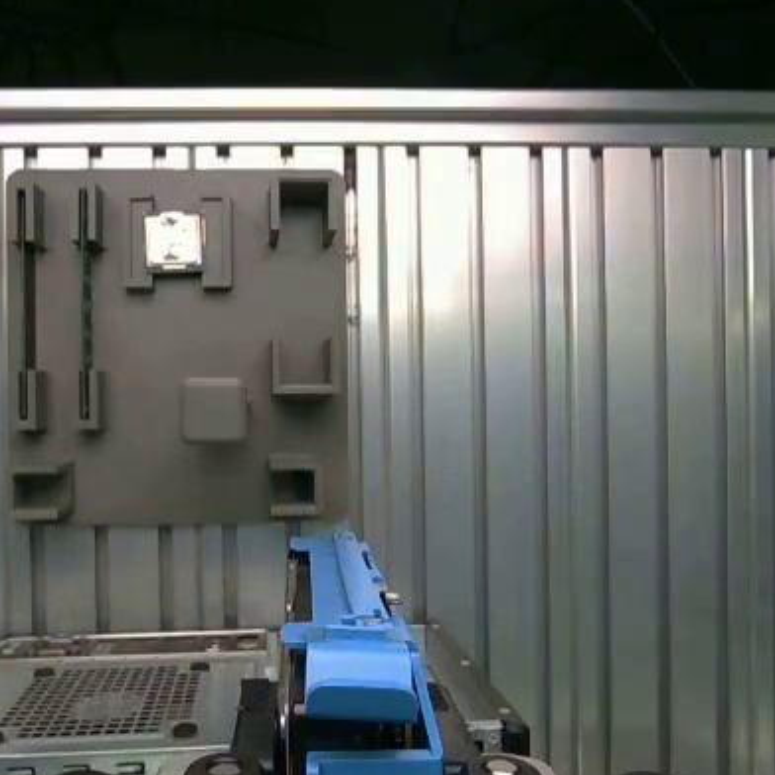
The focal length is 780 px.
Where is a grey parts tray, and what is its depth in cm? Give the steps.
Location: (178, 313)
Edge pixels: (176, 172), (176, 522)
Span in the image = 522 − 172 = 350 px
True span ≈ 21.4 cm
Distance = focal length × true span ÷ span in the image = 780 × 21.4 ÷ 350 = 47.7 cm
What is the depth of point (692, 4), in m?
1.36
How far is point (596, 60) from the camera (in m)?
1.36
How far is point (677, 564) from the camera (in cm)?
50.7
